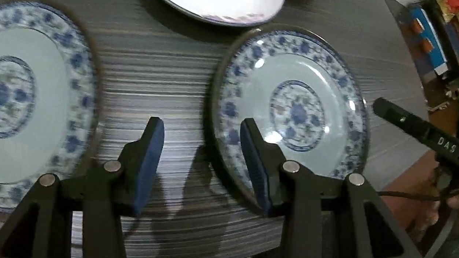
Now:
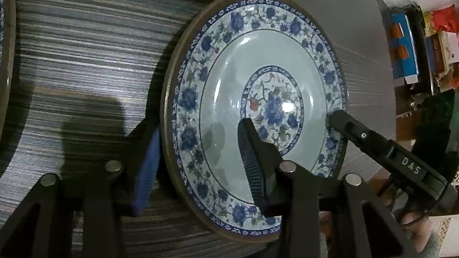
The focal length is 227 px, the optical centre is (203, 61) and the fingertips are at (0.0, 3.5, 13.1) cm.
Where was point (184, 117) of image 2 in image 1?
[228, 122]
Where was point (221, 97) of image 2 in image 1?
[253, 107]
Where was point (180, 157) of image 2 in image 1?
[228, 149]
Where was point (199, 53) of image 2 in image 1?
[233, 78]
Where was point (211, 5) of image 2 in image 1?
[235, 43]
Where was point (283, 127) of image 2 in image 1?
[308, 126]
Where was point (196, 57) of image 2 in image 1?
[231, 80]
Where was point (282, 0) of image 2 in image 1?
[290, 28]
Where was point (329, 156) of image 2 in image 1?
[355, 146]
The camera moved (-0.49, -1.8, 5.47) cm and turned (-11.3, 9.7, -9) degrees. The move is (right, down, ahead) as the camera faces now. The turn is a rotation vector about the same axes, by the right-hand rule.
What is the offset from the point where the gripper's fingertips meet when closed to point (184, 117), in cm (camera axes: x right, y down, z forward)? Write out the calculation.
In image 1: (228, 122)
Lens distortion: small
Corrected for the turn = (228, 122) rotated by (11.3, -9.7, 9) degrees = (183, 76)
Parallax in y = 76 - 117 = -41 px
Pixels from centre = 76 - 61 = 15 px
Depth = (focal length × move down - pixels from centre × move ahead) / parallax = (227 × (-1.8) - 15 × 5.47) / (-41) = (-408.6 - 82.05) / (-41) = -490.65 / (-41) = 12.0 cm
Right of the camera ≈ -1.1 cm
Down from the camera ≈ 3.1 cm
From the fingertips = (right, down, depth) - fingertips = (-1.1, 3.1, 12.0) - (0.0, 3.5, 13.1) = (-1.1, -0.4, -1.1) cm
Would closing now pinch that exact spot? yes
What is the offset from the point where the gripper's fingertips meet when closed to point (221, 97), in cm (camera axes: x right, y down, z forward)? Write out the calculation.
In image 1: (253, 107)
Lens distortion: small
Corrected for the turn = (253, 107) rotated by (11.3, -9.7, 9) degrees = (209, 65)
Parallax in y = 65 - 97 = -32 px
Pixels from centre = 65 - 61 = 4 px
Depth = (focal length × move down - pixels from centre × move ahead) / parallax = (227 × (-1.8) - 4 × 5.47) / (-32) = (-408.6 - 21.88) / (-32) = -430.48 / (-32) = 13.5 cm
Right of the camera = (x - centre x) × depth / focal length = (221 - 203) × 13.5 / 227 = 1.1 cm
Down from the camera = (y - centre y) × depth / focal length = (97 - 61) × 13.5 / 227 = 2.1 cm
From the fingertips = (right, down, depth) - fingertips = (1.1, 2.1, 13.5) - (0.0, 3.5, 13.1) = (1.1, -1.4, 0.4) cm
Would closing now pinch that exact spot? maybe
